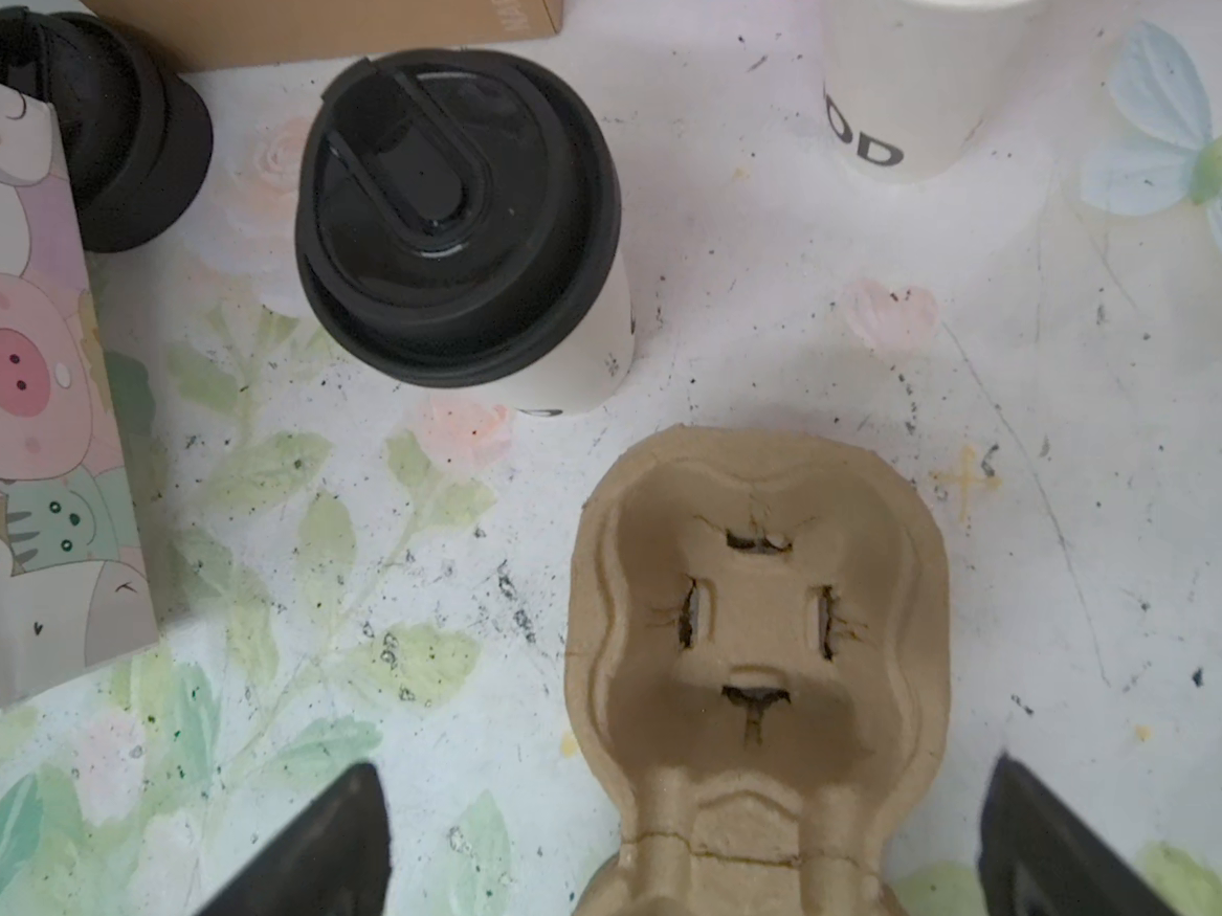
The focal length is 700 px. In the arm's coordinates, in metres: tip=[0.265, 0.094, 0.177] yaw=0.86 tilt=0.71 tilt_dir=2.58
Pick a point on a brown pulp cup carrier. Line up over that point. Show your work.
Brown pulp cup carrier: at (754, 665)
Spot straight below the gripper: (741, 664)
Error right in the image ≈ 0.004 m
Error up in the image ≈ 0.000 m
Image right, in the arm's axes = (cos(yaw), sin(yaw)) = (cos(0.86), sin(0.86)) = (0.652, 0.758)
Image up, in the arm's axes = (-sin(yaw), cos(yaw)) = (-0.758, 0.652)
Move = error right * image right + error up * image up = 0.004 * (0.652, 0.758) + 0.000 * (-0.758, 0.652) = (0.003, 0.003) m
Goal = tip + move = (0.265, 0.094) + (0.003, 0.003) = (0.268, 0.097) m
Distance to move = sqrt(0.003^2 + 0.003^2) = 0.004 m
Lined up before moving (within 0.02 m)? 0.004 < 0.02, so yes
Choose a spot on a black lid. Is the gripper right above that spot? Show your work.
Black lid: at (462, 181)
Spot straight below the gripper: (741, 664)
Error right in the image ≈ -0.064 m
Error up in the image ≈ 0.114 m
Image right, in the arm's axes = (cos(yaw), sin(yaw)) = (cos(0.86), sin(0.86)) = (0.652, 0.758)
Image up, in the arm's axes = (-sin(yaw), cos(yaw)) = (-0.758, 0.652)
Move = error right * image right + error up * image up = -0.064 * (0.652, 0.758) + 0.114 * (-0.758, 0.652) = (-0.128, 0.026) m
Goal = tip + move = (0.265, 0.094) + (-0.128, 0.026) = (0.137, 0.120) m
Distance to move = sqrt((-0.128)^2 + 0.026^2) = 0.131 m
Lined up (within 0.02 m)? 0.131 >= 0.02, so no
